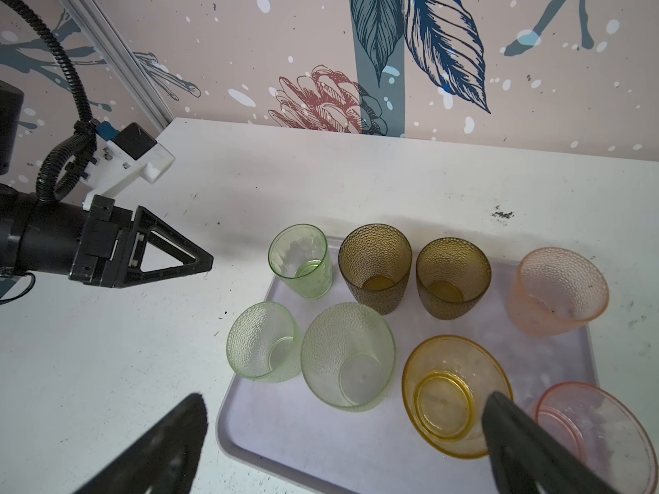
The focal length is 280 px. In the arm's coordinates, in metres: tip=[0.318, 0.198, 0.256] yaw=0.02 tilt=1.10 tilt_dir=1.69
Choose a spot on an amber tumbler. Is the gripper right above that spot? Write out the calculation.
Amber tumbler: pixel (376, 255)
Going straight down, the gripper lands at: (386, 443)
Error right in the image ≈ 0.008 m, after correcting for the viewing angle (in raw pixels, the point is left of the landing spot)
Error up in the image ≈ 0.183 m
Image right, in the arm's axes = (cos(yaw), sin(yaw)) = (cos(0.02), sin(0.02)) = (1.000, 0.020)
Image up, in the arm's axes = (-sin(yaw), cos(yaw)) = (-0.020, 1.000)
Move = error right × image right + error up × image up = 0.008 × (1.000, 0.020) + 0.183 × (-0.020, 1.000) = (0.004, 0.183) m
Target = tip + move = (0.318, 0.198) + (0.004, 0.183) = (0.322, 0.381) m
Distance to move = √(0.004² + 0.183²) = 0.183 m
Lined up (within 0.02 m)? 0.183 ≥ 0.02, so no
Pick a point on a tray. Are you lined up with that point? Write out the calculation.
Tray: pixel (348, 455)
Going straight down, the gripper lands at: (386, 443)
Error right in the image ≈ -0.039 m
Error up in the image ≈ -0.008 m
Image right, in the arm's axes = (cos(yaw), sin(yaw)) = (cos(0.02), sin(0.02)) = (1.000, 0.020)
Image up, in the arm's axes = (-sin(yaw), cos(yaw)) = (-0.020, 1.000)
Move = error right × image right + error up × image up = -0.039 × (1.000, 0.020) + (-0.008) × (-0.020, 1.000) = (-0.039, -0.009) m
Target = tip + move = (0.318, 0.198) + (-0.039, -0.009) = (0.279, 0.189) m
Distance to move = √((-0.039)² + (-0.009)²) = 0.040 m
Lined up (within 0.02 m)? 0.040 ≥ 0.02, so no
